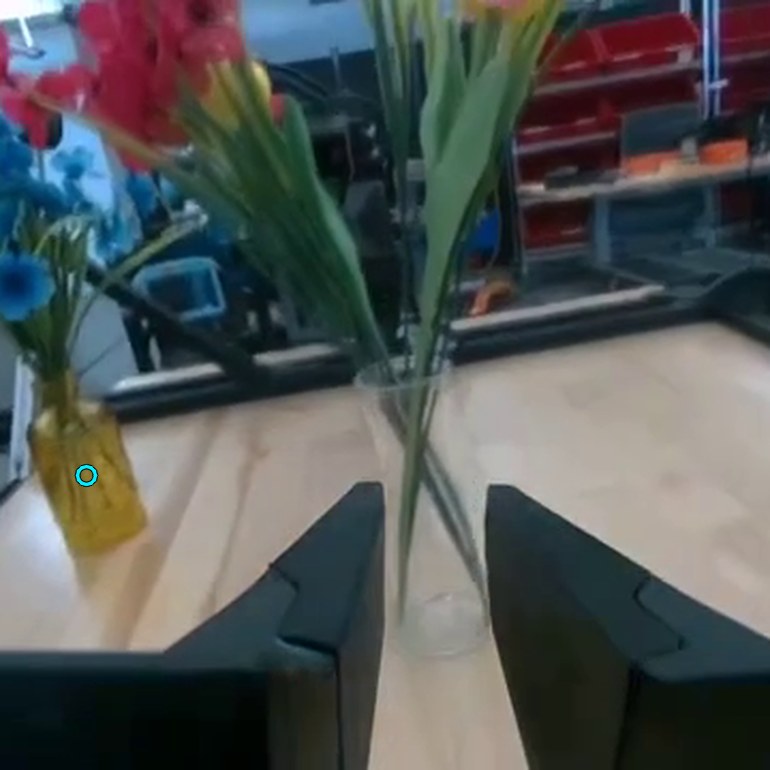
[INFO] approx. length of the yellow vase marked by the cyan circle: 111 millimetres.
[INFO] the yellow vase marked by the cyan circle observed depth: 488 millimetres.
